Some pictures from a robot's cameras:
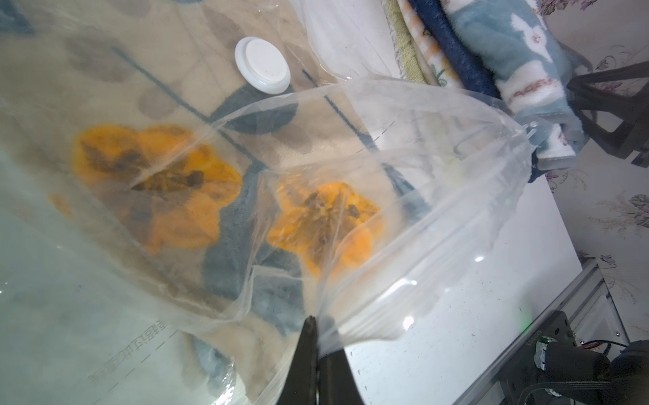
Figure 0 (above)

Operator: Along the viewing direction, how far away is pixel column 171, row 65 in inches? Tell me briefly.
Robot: Roughly 7.6 inches.
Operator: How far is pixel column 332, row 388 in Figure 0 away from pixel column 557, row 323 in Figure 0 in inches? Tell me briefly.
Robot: Roughly 20.5 inches.
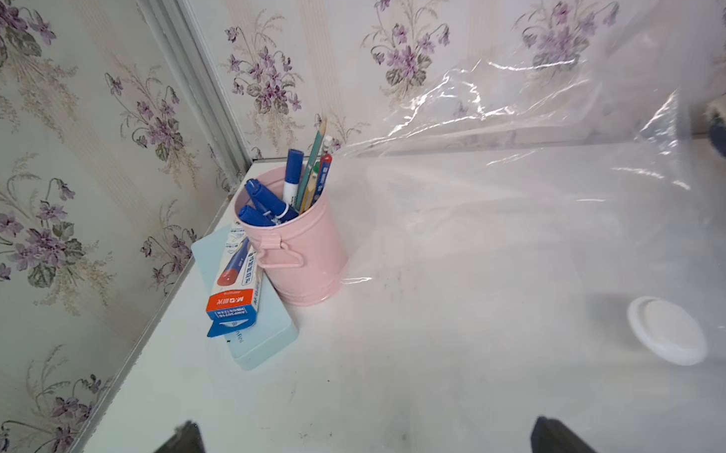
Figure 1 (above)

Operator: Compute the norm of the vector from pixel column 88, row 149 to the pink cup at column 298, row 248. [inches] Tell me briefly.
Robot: About 10.7 inches, straight-line.
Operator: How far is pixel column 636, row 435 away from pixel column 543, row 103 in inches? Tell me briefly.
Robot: Close to 15.4 inches.
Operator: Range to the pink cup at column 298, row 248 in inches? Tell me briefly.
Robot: The camera is 12.4 inches from the pink cup at column 298, row 248.
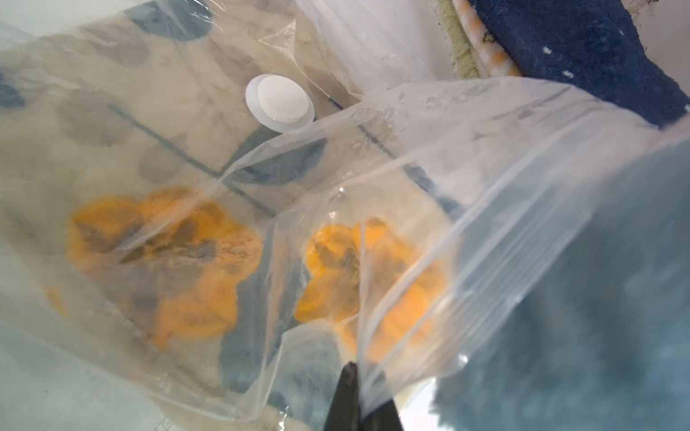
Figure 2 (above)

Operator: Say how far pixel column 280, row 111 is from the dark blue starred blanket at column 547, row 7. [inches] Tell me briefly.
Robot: Just about 12.0 inches.
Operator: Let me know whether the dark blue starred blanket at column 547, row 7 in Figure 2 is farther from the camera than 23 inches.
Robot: No
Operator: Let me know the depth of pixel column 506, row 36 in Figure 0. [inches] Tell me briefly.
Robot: That's 10.6 inches.
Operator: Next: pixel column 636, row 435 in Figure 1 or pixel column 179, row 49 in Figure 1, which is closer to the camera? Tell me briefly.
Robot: I'd say pixel column 636, row 435 in Figure 1.
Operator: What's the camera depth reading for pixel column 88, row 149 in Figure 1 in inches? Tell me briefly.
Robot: About 15.2 inches.
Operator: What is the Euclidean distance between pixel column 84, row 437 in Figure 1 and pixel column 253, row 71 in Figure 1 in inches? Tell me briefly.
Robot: Just about 18.6 inches.
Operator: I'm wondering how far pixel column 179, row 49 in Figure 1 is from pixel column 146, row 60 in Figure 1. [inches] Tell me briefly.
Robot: I'd say 1.9 inches.
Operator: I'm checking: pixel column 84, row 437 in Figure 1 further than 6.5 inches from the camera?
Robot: Yes
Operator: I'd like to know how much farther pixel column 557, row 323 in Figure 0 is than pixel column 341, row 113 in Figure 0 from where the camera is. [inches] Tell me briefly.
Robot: Something like 3.9 inches.
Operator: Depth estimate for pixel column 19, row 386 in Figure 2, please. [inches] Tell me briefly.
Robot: It's about 7.3 inches away.
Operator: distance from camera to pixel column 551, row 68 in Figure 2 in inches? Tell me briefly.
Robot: About 10.8 inches.
